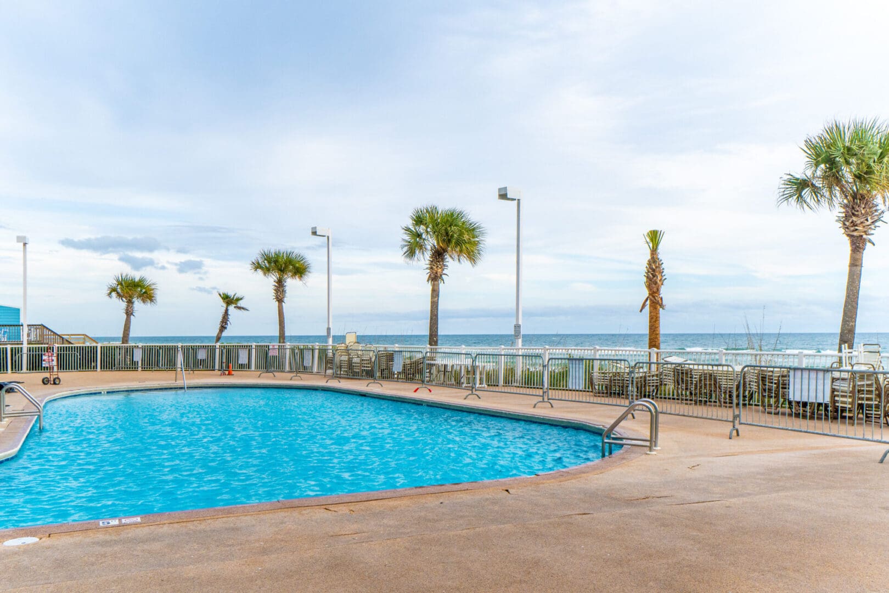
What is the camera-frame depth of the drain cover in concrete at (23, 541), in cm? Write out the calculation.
Edges: (3, 544), (38, 538)
Actual span across the line of sight ≈ 24.9 cm
Apparent span = √((38 − 3)² + (544 − 538)²) = 36 px
Focal length ≈ 590 px
Distance = focal length × actual span ÷ apparent span = 590 × 24.9 ÷ 36 = 408.1 cm
